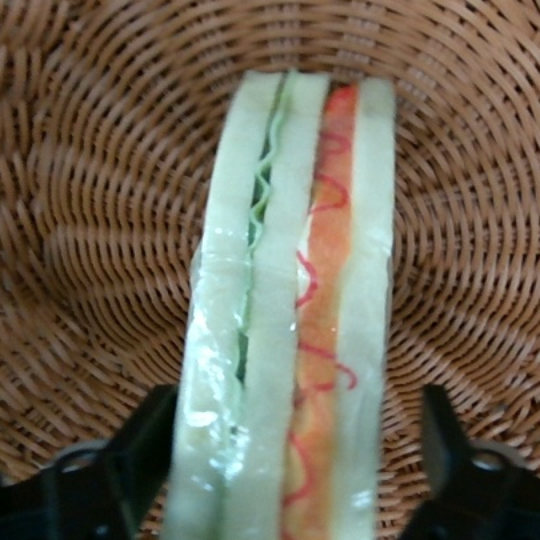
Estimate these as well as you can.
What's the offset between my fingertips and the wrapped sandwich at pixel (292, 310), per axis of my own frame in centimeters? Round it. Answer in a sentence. The hand-frame displacement from the fingertips to the wrapped sandwich at pixel (292, 310) is 0 centimetres left, 4 centimetres up and 3 centimetres back.
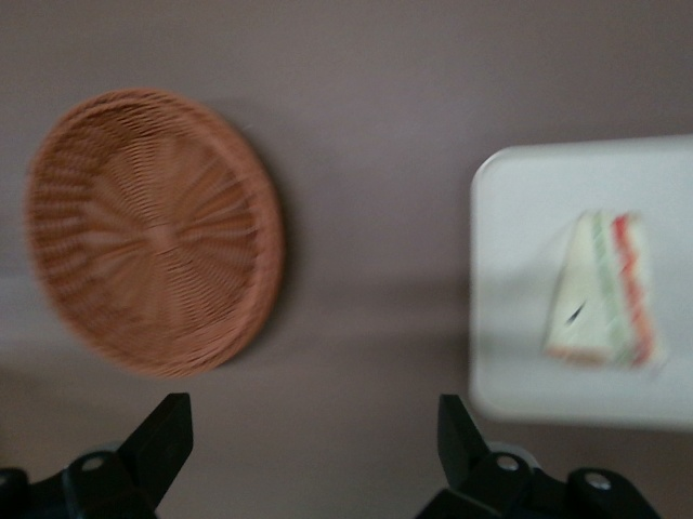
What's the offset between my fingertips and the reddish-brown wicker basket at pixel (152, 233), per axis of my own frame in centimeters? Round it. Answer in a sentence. The hand-frame displacement from the fingertips to the reddish-brown wicker basket at pixel (152, 233) is 21 centimetres left, 4 centimetres up and 32 centimetres forward.
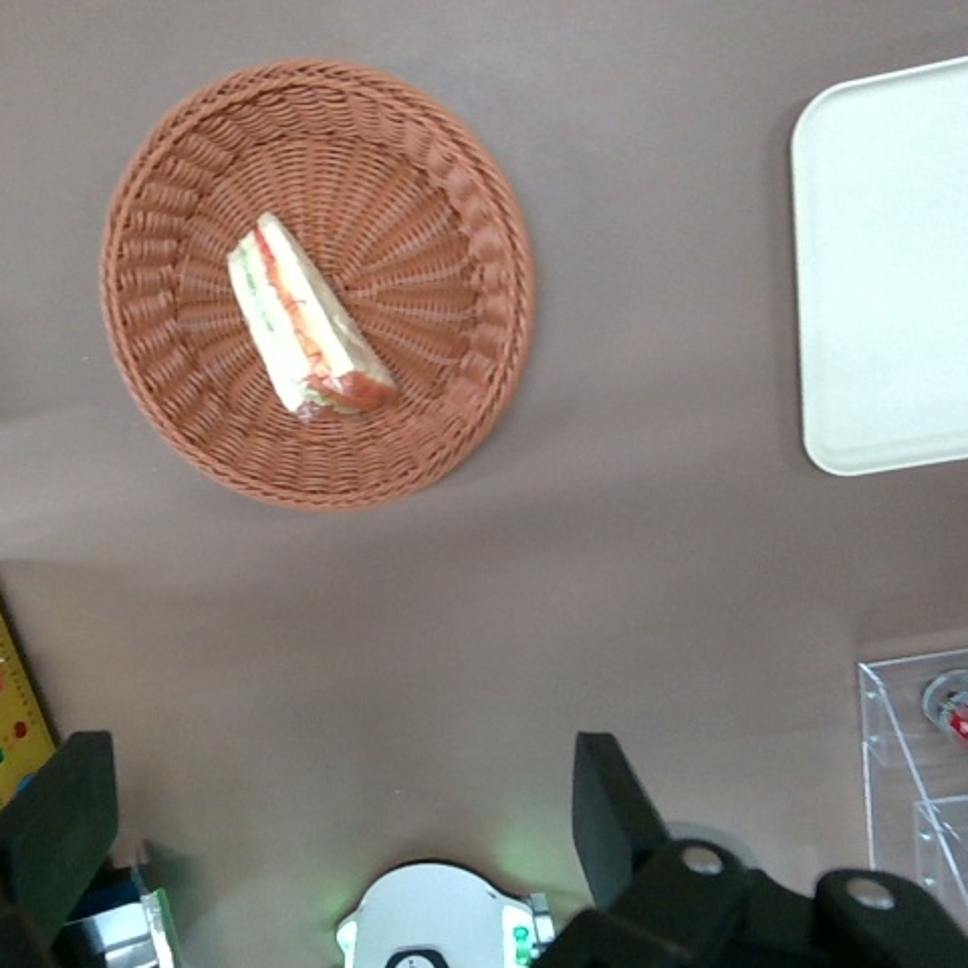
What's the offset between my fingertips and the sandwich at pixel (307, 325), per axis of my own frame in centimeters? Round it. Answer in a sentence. The hand-frame displacement from the fingertips to the sandwich at pixel (307, 325) is 5 centimetres left, 10 centimetres up and 35 centimetres forward.
